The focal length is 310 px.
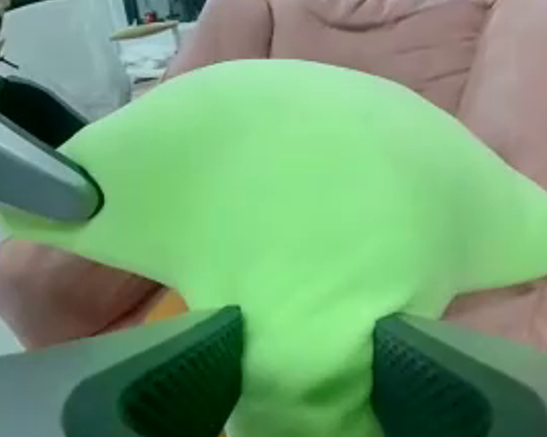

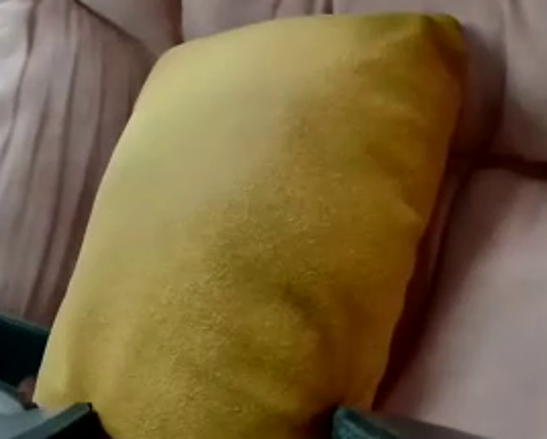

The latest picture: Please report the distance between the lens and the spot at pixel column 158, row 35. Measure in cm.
22.8 cm
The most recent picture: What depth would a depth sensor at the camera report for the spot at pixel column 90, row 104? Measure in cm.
19.9 cm
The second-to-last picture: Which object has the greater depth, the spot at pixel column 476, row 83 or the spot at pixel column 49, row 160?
the spot at pixel column 476, row 83
